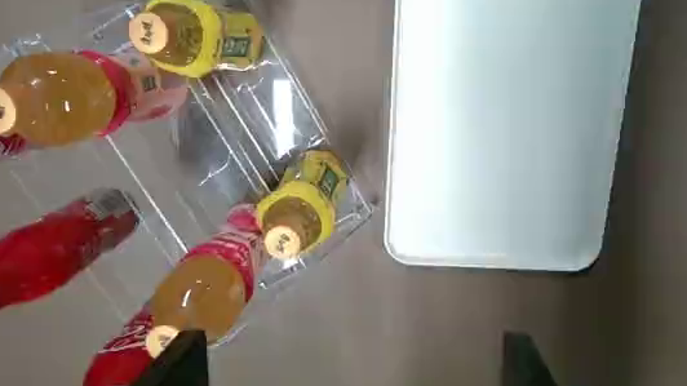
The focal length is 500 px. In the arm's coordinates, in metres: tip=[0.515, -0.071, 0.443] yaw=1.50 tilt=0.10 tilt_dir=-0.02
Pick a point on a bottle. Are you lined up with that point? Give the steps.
Bottle: pixel (41, 254)
Going straight down, the gripper lands at: (381, 136)
Gap right in the image ≈ -0.237 m
Gap up in the image ≈ -0.046 m
Image right, in the arm's axes = (cos(yaw), sin(yaw)) = (cos(1.50), sin(1.50)) = (0.071, 0.997)
Image up, in the arm's axes = (-sin(yaw), cos(yaw)) = (-0.997, 0.071)
Move = gap right × image right + gap up × image up = -0.237 × (0.071, 0.997) + (-0.046) × (-0.997, 0.071) = (0.029, -0.240) m
New position = tip + move = (0.515, -0.071) + (0.029, -0.240) = (0.544, -0.311) m
Distance to move = √(0.029² + (-0.240)²) = 0.242 m
Lined up (within 0.02 m)? 0.242 ≥ 0.02, so no
